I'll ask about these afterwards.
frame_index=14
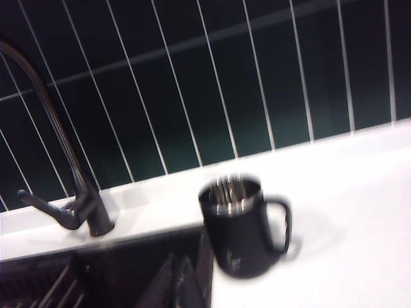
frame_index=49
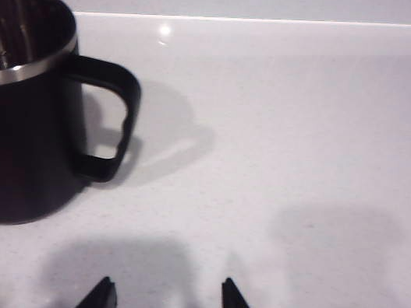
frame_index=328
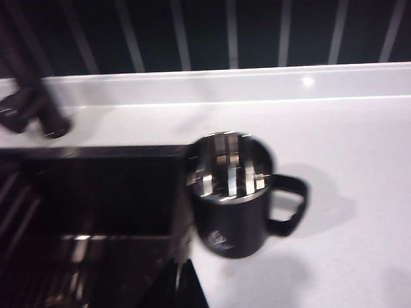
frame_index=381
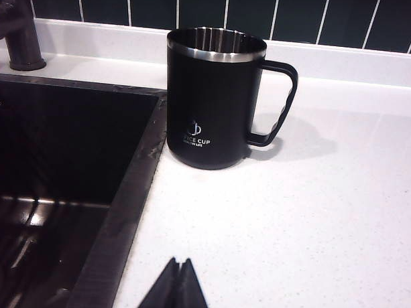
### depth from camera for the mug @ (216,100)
246 mm.

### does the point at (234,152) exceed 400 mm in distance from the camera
No.

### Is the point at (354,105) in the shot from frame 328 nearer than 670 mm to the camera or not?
Yes.

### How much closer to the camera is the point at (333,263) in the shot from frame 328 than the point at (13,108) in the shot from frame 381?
120 mm.

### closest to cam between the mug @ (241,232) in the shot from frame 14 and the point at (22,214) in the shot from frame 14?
The mug @ (241,232) in the shot from frame 14.

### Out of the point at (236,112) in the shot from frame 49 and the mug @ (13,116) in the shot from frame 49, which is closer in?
The mug @ (13,116) in the shot from frame 49.

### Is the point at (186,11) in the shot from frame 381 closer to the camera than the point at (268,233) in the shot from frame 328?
No.

